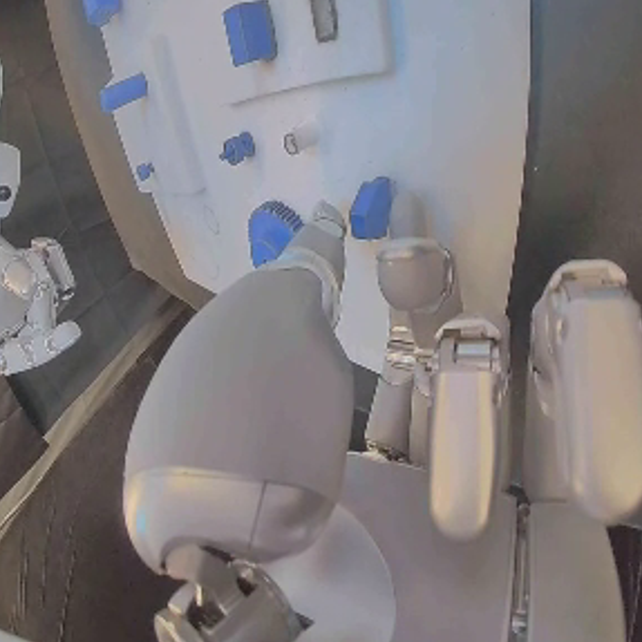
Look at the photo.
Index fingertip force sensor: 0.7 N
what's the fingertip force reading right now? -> 0.7 N
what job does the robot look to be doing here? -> It looks to be reaching in to pick up or place one of the small parts on the white board.
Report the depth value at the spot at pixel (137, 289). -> 1.270 m
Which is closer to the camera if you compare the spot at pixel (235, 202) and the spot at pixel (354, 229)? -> The spot at pixel (354, 229)
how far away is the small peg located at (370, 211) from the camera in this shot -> 0.124 m
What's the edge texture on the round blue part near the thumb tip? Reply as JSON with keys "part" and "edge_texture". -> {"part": "round blue part", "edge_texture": "ridged, with teeth"}
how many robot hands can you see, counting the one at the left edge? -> There are two robot hands in view.
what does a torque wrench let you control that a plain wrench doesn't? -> How tightly a fastener is turned
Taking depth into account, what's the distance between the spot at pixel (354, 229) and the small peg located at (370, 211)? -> 0.009 m
